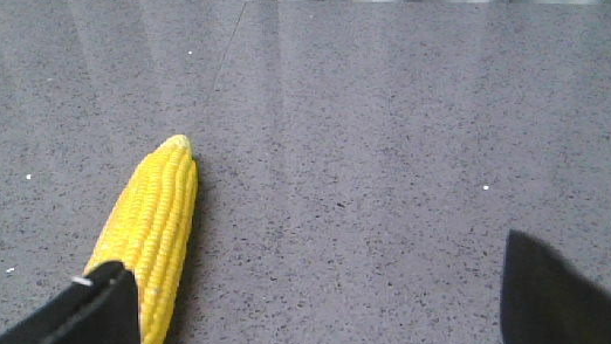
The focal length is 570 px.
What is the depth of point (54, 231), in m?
0.382
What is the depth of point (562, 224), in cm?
38.4
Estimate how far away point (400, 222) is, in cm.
38.6
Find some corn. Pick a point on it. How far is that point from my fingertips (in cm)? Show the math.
Where the fingertips would meet: at (326, 297), depth ≈ 11.7 cm
Corn: at (145, 232), depth ≈ 31.7 cm
Forward = object depth - fingertip depth = 31.7 - 11.7 = 20.0 cm
Right of the fingertips ≈ -9.4 cm
Down from the fingertips ≈ 1.9 cm
Total distance = √(forward² + right² + down²) = √(20.0² + (-9.4)² + 1.9²) = 22.2 cm
